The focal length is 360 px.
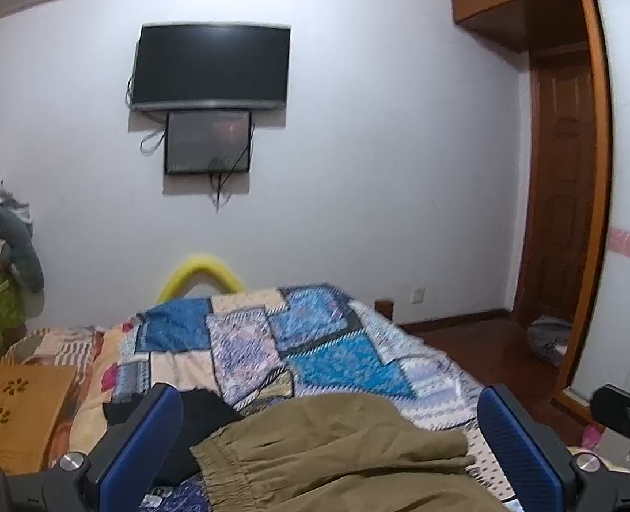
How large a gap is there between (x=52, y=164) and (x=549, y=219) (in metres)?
2.956

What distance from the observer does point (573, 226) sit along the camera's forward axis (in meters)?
1.826

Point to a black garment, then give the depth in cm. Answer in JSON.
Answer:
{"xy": [190, 433], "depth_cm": 56.1}

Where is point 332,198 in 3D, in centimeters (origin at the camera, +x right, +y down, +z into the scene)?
(9.1, -30.3, 184.2)

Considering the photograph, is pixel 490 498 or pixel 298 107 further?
pixel 298 107

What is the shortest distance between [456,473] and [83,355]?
1030mm

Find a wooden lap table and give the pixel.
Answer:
(0, 422)

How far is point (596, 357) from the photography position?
1.130m

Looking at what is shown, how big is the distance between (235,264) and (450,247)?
1.340 metres

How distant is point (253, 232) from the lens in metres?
1.744

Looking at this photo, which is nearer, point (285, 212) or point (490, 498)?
point (490, 498)

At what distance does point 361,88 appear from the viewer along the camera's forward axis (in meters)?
1.765

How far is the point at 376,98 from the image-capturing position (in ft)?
5.904

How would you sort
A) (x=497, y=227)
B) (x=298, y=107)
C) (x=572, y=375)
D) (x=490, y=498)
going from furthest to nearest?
(x=497, y=227), (x=298, y=107), (x=572, y=375), (x=490, y=498)

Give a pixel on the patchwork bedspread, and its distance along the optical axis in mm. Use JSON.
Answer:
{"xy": [328, 341], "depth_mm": 891}

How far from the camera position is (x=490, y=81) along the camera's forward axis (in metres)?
2.027

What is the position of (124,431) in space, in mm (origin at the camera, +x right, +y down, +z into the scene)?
(-54, 47, 79)

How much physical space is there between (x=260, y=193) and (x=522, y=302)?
6.500 ft

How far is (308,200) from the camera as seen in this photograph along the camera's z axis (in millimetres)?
1802

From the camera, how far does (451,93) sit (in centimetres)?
194.8
